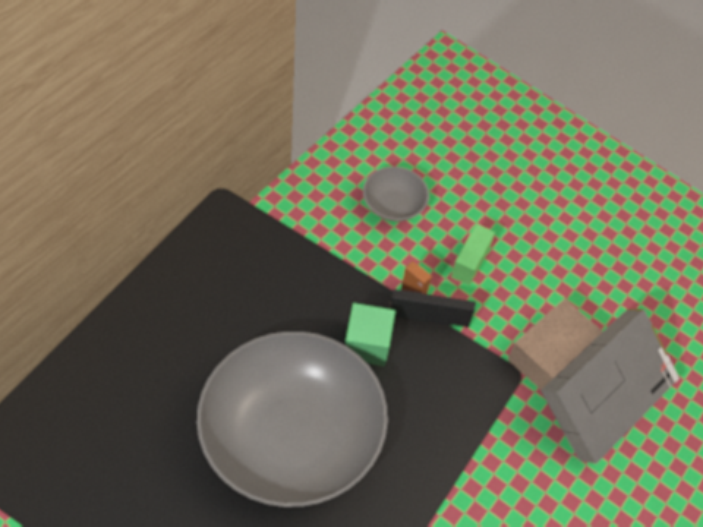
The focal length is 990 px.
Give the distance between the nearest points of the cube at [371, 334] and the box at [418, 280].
4.6 centimetres

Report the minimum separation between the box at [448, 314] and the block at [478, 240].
4.6 centimetres

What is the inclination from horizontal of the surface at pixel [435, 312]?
90 degrees

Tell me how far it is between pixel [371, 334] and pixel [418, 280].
8.8 centimetres

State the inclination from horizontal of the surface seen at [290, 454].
0 degrees

